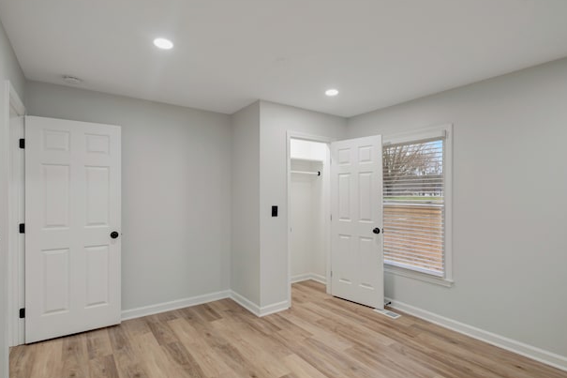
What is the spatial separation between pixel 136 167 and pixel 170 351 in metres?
2.06

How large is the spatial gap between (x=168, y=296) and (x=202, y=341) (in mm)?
1040

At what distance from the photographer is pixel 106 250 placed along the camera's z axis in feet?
10.4

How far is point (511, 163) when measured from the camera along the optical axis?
2.83 metres

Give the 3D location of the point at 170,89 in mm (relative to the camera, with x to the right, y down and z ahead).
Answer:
(-1253, -1097, 3226)

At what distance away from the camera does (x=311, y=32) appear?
2.12 m

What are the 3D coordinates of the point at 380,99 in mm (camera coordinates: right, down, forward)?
(1203, -1101, 3650)

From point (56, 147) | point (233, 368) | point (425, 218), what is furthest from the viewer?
point (425, 218)

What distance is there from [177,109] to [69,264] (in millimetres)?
2137

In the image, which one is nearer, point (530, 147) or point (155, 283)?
point (530, 147)

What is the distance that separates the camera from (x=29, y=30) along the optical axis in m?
2.05

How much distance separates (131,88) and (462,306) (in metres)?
4.23

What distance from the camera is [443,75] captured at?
2884 mm

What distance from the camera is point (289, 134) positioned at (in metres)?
3.81

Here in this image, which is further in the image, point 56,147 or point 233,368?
point 56,147

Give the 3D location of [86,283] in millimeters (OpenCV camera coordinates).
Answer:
(-2062, 991, 3069)

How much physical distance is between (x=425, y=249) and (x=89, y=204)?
3788 mm

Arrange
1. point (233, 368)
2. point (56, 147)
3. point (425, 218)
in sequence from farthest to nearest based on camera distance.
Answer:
point (425, 218), point (56, 147), point (233, 368)

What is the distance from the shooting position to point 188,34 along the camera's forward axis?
83.5 inches

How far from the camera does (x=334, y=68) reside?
271 cm

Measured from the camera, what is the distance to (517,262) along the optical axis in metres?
2.78

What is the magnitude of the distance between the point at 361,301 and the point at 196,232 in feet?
7.70

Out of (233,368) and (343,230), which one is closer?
(233,368)
